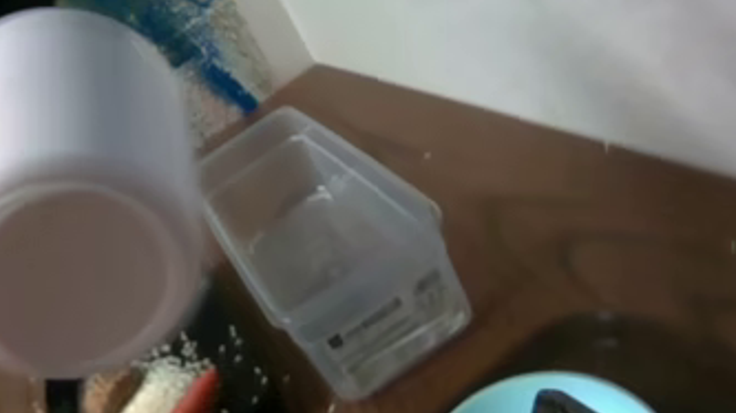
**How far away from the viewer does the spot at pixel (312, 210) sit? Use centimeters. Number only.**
74.5

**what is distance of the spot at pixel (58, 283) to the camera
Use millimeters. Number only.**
138

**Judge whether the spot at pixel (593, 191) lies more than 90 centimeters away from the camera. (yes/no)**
No.

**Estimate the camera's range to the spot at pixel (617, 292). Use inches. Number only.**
19.7

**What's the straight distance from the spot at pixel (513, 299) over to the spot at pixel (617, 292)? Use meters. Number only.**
0.067

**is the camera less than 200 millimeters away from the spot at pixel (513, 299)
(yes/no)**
No.

